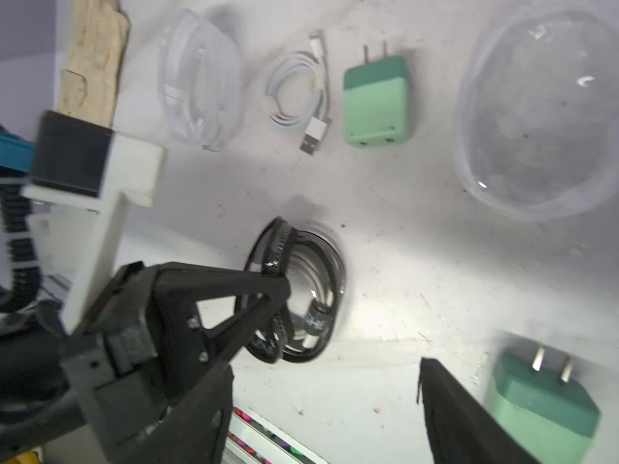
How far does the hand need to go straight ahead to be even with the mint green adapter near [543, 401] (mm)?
Still 22 mm.
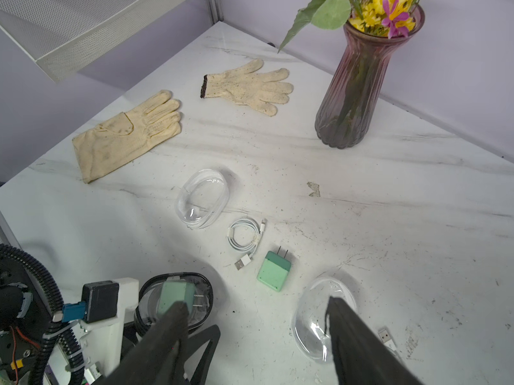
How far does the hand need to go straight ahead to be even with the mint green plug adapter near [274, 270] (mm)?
Still 182 mm.
